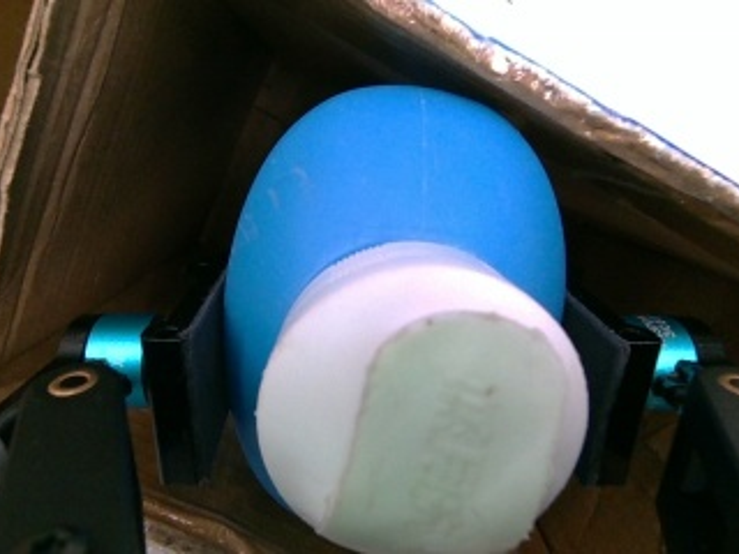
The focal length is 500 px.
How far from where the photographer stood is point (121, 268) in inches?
5.70

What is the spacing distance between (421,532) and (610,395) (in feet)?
0.13

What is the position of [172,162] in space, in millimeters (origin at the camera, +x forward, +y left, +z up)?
(146, 59, 34)

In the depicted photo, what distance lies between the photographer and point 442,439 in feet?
0.19

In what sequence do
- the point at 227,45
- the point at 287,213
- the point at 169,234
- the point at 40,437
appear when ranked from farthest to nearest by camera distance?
1. the point at 169,234
2. the point at 227,45
3. the point at 287,213
4. the point at 40,437

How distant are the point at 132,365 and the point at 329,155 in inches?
1.80

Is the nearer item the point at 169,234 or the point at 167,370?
the point at 167,370

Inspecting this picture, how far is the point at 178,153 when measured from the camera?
0.15 metres

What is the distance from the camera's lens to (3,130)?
6.9 cm

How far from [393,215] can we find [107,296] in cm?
10.9

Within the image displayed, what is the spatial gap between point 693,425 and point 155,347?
0.08 meters

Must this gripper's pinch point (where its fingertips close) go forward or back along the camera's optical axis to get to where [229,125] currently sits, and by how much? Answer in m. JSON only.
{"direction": "forward", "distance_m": 0.079}

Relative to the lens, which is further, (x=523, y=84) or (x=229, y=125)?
(x=229, y=125)

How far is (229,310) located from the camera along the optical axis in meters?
0.09

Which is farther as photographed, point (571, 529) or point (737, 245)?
point (571, 529)

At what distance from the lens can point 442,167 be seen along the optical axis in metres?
0.08

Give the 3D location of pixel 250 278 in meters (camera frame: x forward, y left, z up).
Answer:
(0.082, 0.020, 0.000)

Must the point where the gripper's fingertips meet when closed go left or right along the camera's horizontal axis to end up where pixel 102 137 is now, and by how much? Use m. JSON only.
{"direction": "left", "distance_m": 0.054}

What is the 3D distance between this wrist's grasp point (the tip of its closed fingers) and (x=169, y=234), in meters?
0.10

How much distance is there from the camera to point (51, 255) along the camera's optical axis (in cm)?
9.6

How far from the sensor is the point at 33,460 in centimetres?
5.4

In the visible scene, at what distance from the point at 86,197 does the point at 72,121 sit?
2.3 cm

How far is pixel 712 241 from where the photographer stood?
0.303 ft

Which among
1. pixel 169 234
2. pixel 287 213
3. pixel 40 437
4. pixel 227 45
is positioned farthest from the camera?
pixel 169 234

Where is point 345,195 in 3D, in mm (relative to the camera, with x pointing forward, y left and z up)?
(76, 4, 12)

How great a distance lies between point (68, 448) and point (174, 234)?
0.459 ft

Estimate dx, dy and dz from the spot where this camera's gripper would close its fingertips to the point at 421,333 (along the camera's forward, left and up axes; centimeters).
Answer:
(-5.8, -0.5, 0.1)
